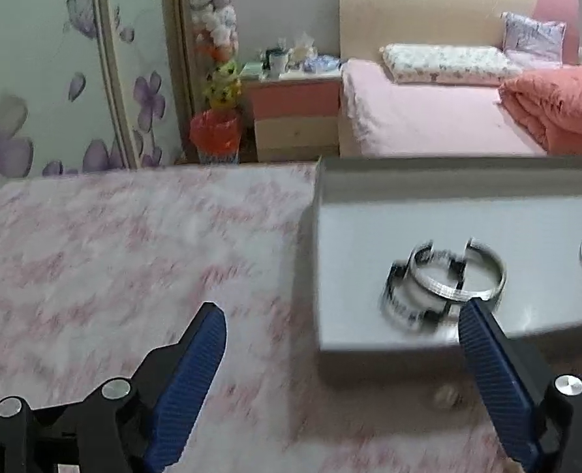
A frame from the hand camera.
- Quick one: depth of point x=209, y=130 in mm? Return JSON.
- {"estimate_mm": 1876}
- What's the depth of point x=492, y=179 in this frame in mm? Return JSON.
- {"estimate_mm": 333}
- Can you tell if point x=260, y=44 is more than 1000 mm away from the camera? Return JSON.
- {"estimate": true}
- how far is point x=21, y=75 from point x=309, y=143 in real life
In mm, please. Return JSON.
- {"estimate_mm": 1424}
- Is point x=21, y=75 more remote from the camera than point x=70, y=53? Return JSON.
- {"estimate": false}
